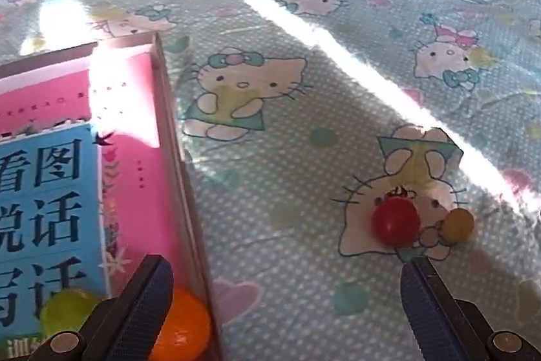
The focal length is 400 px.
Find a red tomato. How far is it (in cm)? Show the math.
Position in the image: (393, 220)
Endpoints: (396, 196), (396, 246)
Apparent size = 246 - 196 = 50 px
Actual size ≈ 3.1 cm
Depth = focal length · actual size / apparent size = 400 · 3.1 / 50 = 24.8 cm
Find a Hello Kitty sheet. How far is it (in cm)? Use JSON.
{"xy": [339, 71], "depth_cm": 34.8}
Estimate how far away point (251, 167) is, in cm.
27.3
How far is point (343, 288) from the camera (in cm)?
22.9
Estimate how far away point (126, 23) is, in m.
0.38
